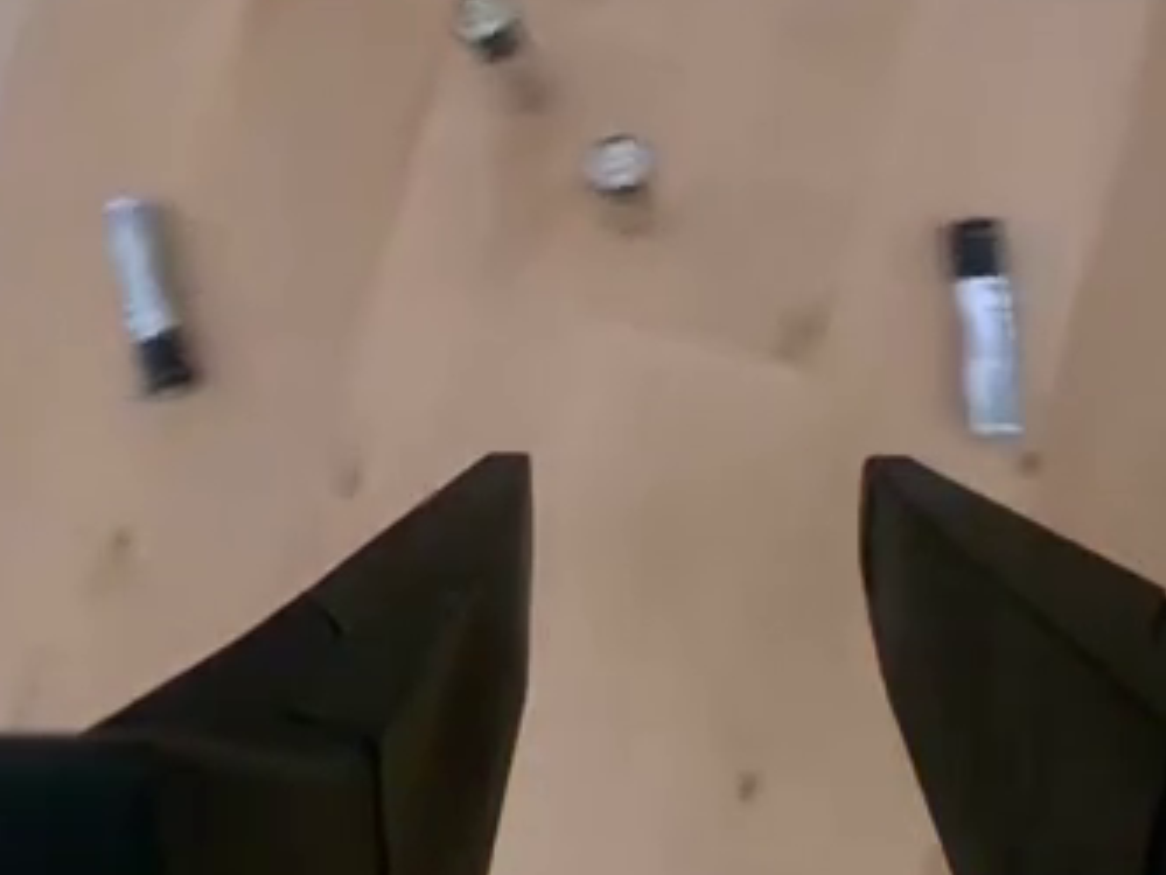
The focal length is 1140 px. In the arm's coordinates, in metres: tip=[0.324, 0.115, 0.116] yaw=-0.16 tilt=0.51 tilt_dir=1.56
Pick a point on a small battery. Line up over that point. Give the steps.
Small battery: pixel (134, 215)
Going straight down, the gripper lands at: (717, 496)
Gap right in the picture: about -0.123 m
Gap up in the picture: about 0.059 m
Picture right, in the arm's axes = (cos(yaw), sin(yaw)) = (cos(-0.16), sin(-0.16)) = (0.987, -0.159)
Picture up, in the arm's axes = (-sin(yaw), cos(yaw)) = (0.159, 0.987)
Move = gap right * picture right + gap up * picture up = -0.123 * (0.987, -0.159) + 0.059 * (0.159, 0.987) = (-0.112, 0.078) m
New position = tip + move = (0.324, 0.115) + (-0.112, 0.078) = (0.212, 0.193) m
Distance to move = sqrt((-0.112)^2 + 0.078^2) = 0.136 m
Lined up before moving (within 0.02 m)? 0.136 >= 0.02, so no
